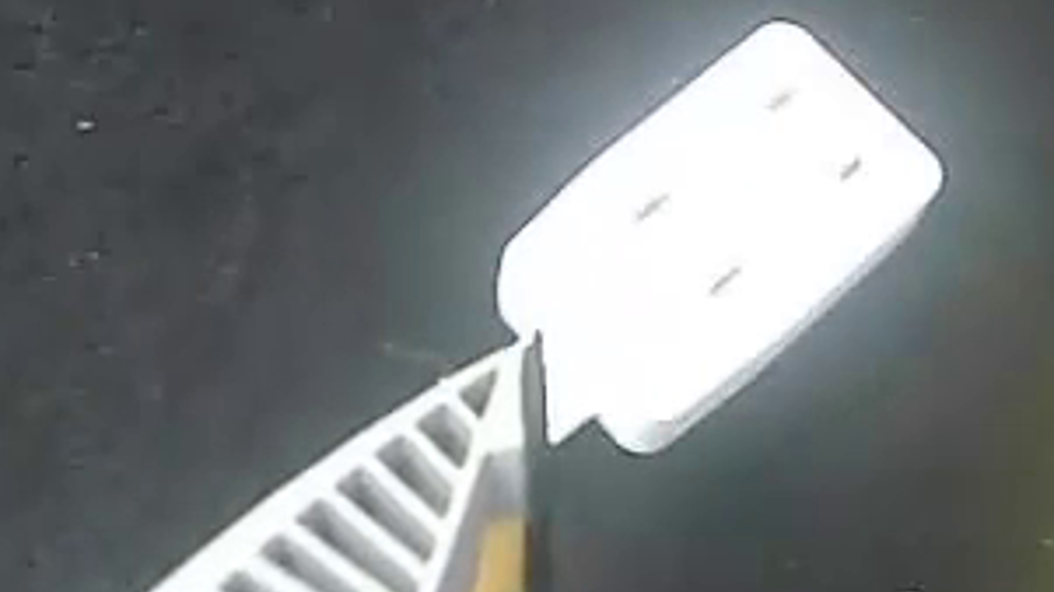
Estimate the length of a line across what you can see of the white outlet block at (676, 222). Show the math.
Real size: about 3.1 cm
Opposite edges: (609, 148), (785, 343)
Size in the image = sqrt((785 - 609)^2 + (343 - 148)^2) = 263 px
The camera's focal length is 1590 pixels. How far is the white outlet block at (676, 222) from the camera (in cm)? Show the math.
Depth = focal length * real size / size in the image = 1590 * 3.1 / 263 = 18.7 cm
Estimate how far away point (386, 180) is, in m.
0.201
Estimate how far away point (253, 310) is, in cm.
19.1
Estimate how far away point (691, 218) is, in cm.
18.2
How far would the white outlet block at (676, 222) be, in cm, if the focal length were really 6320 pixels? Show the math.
Depth = focal length * real size / size in the image = 6320 * 3.1 / 263 = 74.5 cm
